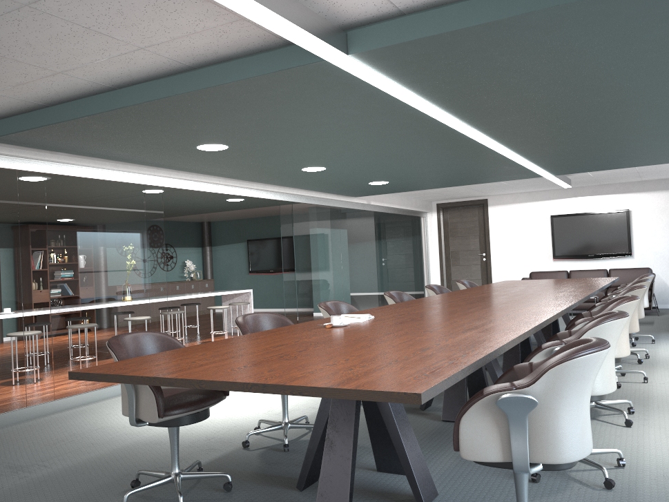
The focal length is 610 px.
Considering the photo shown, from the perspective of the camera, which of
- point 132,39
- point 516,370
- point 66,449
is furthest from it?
point 66,449

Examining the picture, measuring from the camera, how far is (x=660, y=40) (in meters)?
2.91

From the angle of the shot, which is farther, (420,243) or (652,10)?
(420,243)

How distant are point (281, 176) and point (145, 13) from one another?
159 inches

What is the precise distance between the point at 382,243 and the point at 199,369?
8342mm

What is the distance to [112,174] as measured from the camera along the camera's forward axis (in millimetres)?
5392

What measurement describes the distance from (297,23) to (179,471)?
208cm

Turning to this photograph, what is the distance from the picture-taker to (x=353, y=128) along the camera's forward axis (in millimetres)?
4479

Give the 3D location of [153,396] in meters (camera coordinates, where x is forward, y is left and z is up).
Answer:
(2.62, 0.78, -0.62)

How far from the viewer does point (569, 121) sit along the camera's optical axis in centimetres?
462

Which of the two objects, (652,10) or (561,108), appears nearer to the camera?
(652,10)

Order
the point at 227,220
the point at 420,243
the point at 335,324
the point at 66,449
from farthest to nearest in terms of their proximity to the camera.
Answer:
the point at 227,220
the point at 420,243
the point at 66,449
the point at 335,324

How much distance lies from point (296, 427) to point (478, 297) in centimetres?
207

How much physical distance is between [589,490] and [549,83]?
221 centimetres

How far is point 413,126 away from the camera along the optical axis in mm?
4535

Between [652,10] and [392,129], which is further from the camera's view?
[392,129]

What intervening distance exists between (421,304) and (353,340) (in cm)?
196

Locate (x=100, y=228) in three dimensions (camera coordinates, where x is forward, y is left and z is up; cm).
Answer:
(527, 201, 20)

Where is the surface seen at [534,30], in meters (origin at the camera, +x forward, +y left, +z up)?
(2.69, -0.88, 0.97)

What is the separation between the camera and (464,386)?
154 inches

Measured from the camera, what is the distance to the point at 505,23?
2.60 meters

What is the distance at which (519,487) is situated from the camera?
2072 millimetres

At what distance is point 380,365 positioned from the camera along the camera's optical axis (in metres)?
2.03
